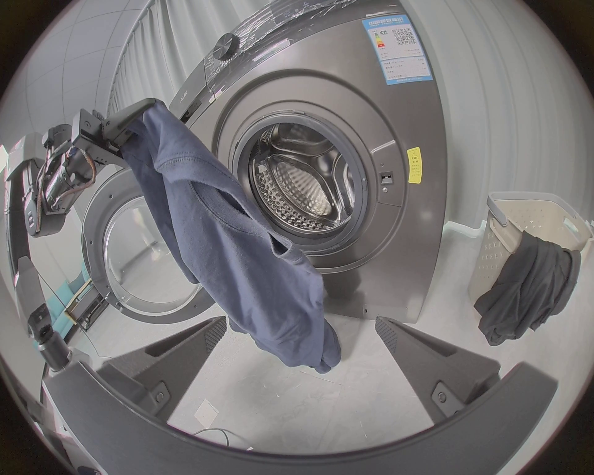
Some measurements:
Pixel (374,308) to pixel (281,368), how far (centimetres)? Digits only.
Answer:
35.8
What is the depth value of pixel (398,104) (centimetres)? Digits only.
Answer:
15.8
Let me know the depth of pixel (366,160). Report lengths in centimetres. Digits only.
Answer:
23.3
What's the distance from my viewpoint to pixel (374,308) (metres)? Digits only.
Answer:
0.420
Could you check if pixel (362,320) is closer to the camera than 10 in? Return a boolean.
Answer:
False
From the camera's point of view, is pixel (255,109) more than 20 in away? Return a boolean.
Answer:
False
